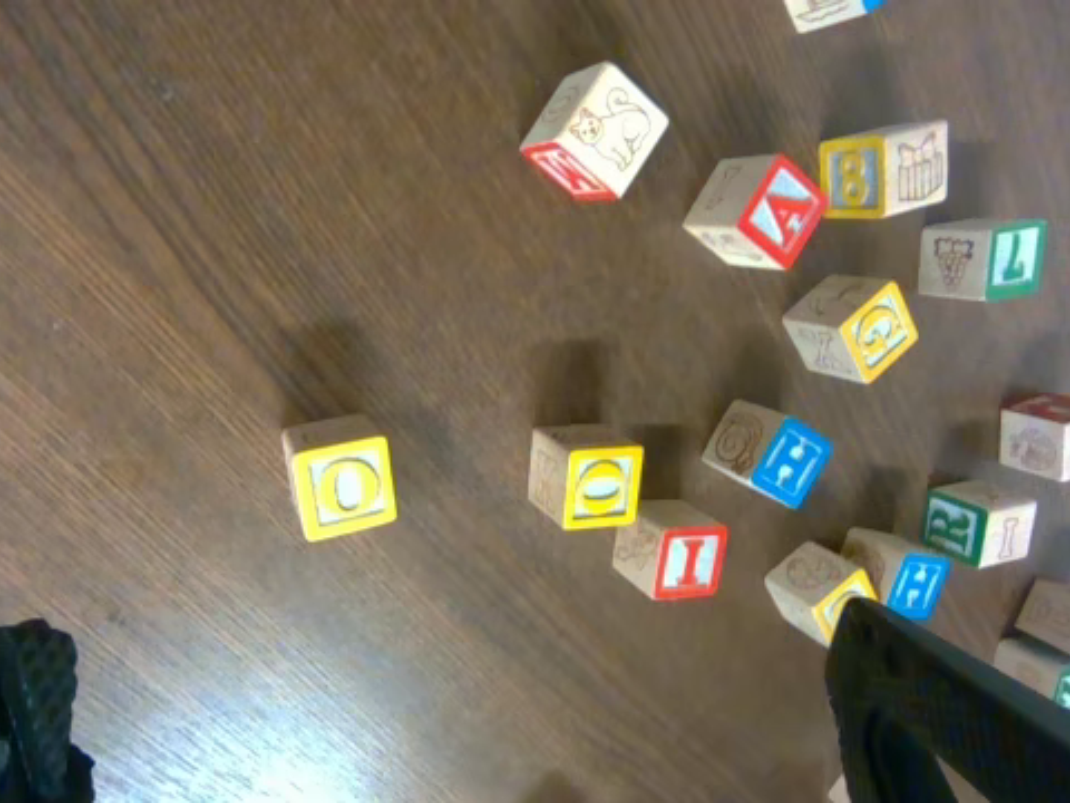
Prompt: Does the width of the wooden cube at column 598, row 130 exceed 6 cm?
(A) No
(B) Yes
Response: A

